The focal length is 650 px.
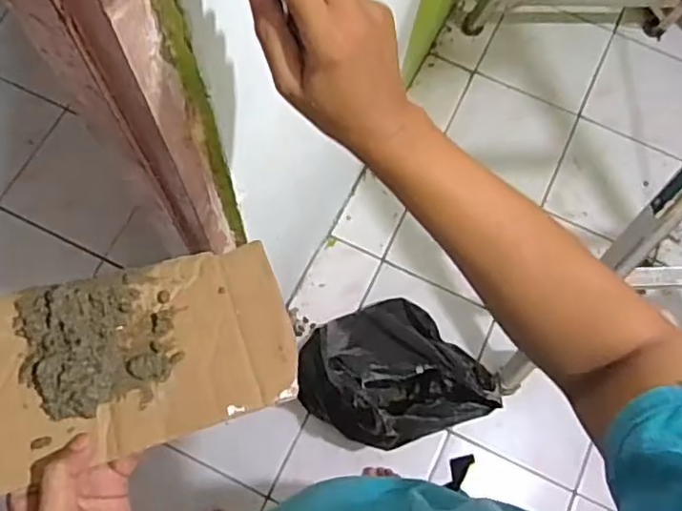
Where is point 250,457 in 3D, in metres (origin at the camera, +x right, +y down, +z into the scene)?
(-0.204, 0.454, 1.453)

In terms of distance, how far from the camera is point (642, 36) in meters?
1.880

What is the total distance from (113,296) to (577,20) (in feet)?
5.841

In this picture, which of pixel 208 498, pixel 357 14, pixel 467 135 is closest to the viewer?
pixel 357 14

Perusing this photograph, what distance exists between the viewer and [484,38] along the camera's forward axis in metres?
1.862

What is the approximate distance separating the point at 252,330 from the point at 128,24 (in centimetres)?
23.2

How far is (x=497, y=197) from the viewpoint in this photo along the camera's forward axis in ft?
1.442

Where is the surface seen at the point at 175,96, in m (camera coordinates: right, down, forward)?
(-0.142, -0.137, 0.557)

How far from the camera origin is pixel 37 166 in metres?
1.619

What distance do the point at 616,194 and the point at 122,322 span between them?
4.938 ft

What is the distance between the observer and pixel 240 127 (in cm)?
135.0

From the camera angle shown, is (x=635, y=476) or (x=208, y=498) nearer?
(x=635, y=476)

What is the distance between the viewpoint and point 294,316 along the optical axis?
1516 millimetres

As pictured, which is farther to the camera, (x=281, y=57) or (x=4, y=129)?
(x=4, y=129)

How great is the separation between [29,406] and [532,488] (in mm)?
1205

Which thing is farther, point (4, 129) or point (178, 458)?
point (4, 129)

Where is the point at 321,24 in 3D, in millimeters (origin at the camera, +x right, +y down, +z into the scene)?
(-12, -140, 390)

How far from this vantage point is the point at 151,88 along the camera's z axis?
51.4 centimetres

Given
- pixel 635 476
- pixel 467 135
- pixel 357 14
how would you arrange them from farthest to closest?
pixel 467 135, pixel 357 14, pixel 635 476

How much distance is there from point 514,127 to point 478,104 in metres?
0.121

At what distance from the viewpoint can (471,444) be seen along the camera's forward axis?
1458 mm

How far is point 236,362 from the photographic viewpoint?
47.2 centimetres

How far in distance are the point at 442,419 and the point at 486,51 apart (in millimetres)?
1076
